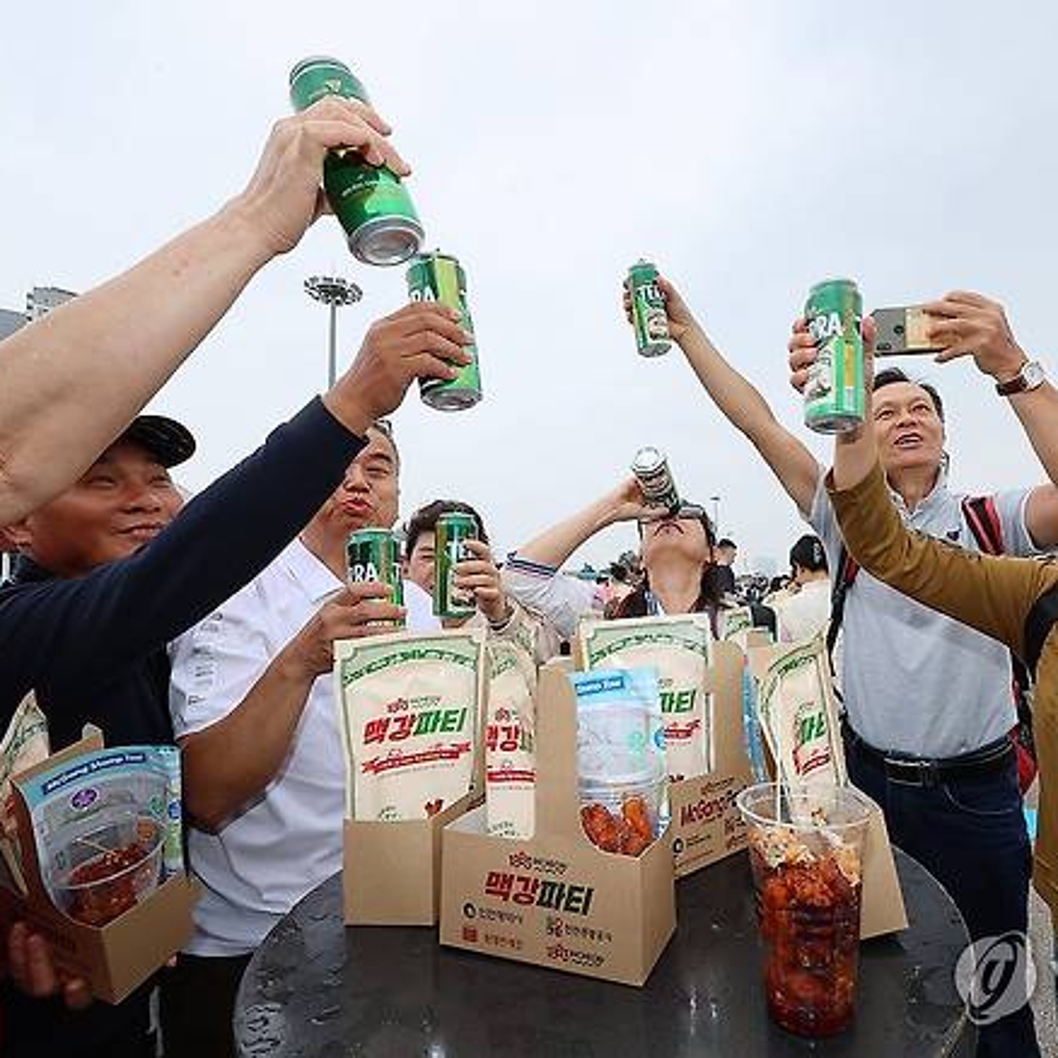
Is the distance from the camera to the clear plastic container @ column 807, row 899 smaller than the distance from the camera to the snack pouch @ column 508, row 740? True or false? true
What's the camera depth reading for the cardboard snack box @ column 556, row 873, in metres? 0.603 m
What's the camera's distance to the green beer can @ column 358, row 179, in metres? 0.652 m
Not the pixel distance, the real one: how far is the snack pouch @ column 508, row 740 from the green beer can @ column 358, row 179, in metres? 0.432 m
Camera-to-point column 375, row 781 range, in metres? 0.670 m
